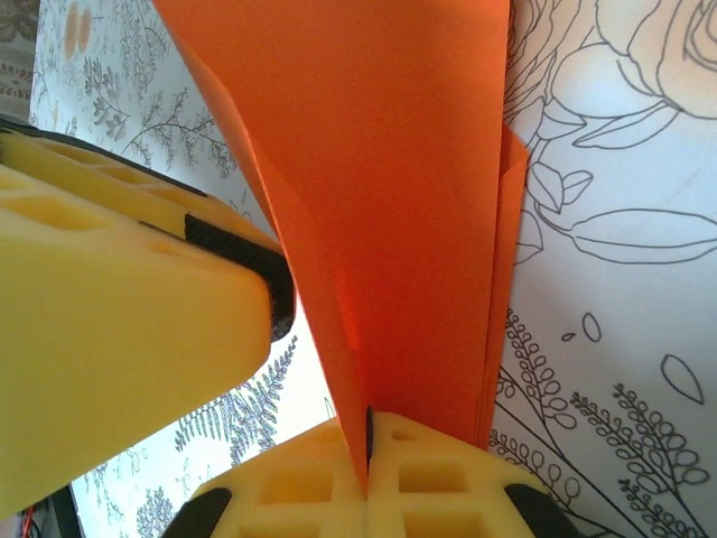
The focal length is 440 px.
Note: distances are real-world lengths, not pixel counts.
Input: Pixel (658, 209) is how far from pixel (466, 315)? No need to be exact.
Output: Around 3 centimeters
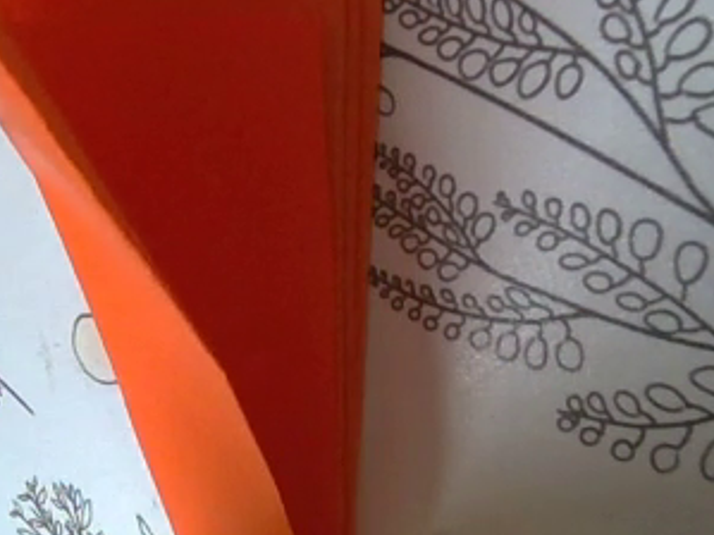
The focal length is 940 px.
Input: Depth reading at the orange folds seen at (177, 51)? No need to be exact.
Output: Around 7 centimeters
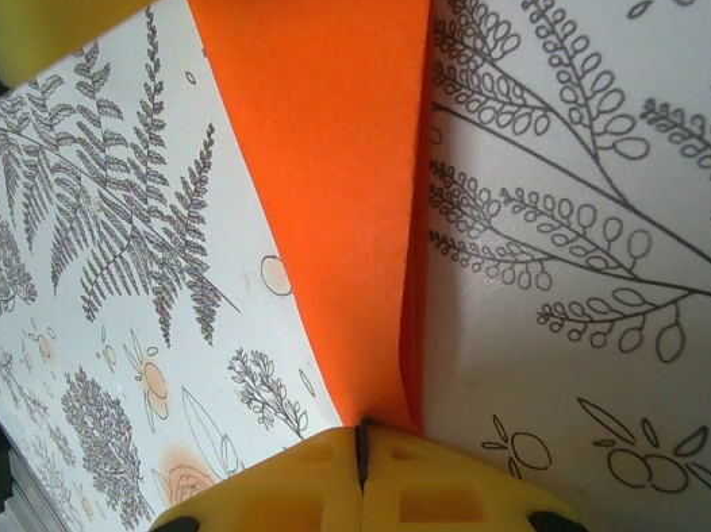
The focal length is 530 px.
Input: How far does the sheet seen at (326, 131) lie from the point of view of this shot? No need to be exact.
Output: Around 8 centimeters
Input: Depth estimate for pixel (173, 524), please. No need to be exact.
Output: Around 6 centimeters
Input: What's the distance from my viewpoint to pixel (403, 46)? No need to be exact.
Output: Around 7 centimeters
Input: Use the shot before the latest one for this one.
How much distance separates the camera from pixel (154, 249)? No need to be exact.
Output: Around 7 centimeters
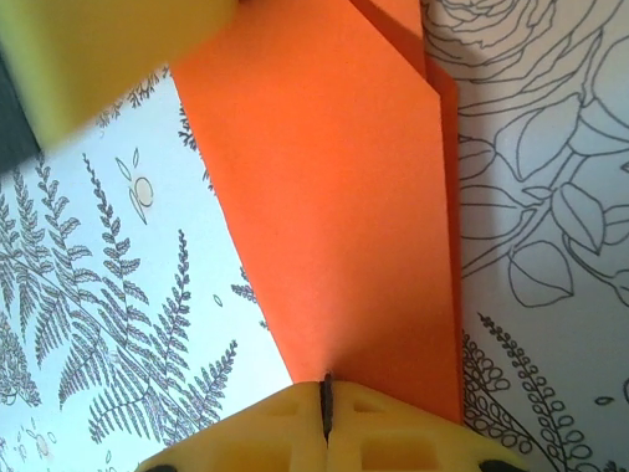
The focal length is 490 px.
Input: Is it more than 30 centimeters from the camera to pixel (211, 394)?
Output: No
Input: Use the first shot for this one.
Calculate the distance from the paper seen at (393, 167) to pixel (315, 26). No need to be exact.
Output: Around 3 centimeters
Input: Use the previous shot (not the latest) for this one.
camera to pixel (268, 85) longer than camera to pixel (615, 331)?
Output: Yes
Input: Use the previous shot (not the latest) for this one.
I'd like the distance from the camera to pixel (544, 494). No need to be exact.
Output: Around 7 centimeters
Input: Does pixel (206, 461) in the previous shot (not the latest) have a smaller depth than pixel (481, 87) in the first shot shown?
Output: No
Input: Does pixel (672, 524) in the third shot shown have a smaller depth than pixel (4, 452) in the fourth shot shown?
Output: Yes
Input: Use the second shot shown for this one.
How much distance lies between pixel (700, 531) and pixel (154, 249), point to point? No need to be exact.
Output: Around 4 centimeters
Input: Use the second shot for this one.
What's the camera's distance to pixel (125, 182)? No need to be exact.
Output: Around 7 centimeters
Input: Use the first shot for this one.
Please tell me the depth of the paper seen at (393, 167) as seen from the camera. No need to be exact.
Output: Around 8 centimeters
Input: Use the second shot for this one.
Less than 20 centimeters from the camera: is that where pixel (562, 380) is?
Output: Yes
